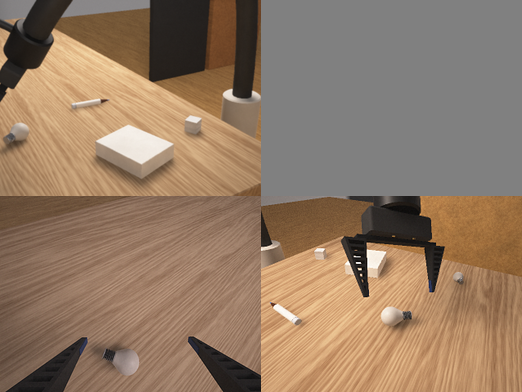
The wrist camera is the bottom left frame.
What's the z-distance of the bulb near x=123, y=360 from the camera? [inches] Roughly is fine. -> 7 in
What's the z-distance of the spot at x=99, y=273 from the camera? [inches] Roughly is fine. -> 10 in
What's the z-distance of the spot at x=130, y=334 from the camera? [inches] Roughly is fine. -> 9 in
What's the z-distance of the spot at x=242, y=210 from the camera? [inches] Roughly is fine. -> 19 in
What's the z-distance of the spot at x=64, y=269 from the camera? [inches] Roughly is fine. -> 9 in
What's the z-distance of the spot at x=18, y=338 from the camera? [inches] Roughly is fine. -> 7 in
